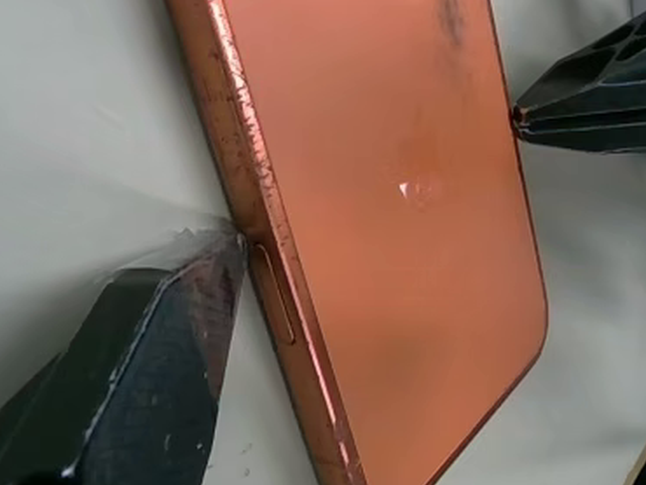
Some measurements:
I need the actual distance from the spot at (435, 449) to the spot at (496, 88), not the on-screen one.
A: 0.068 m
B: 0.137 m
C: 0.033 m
A
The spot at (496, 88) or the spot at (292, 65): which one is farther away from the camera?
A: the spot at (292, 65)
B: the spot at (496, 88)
B
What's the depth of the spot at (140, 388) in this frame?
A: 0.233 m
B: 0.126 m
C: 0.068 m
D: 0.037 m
C
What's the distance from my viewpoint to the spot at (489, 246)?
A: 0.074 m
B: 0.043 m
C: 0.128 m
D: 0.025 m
C
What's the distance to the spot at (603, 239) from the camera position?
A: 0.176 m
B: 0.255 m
A
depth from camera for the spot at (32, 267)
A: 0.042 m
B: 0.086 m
B
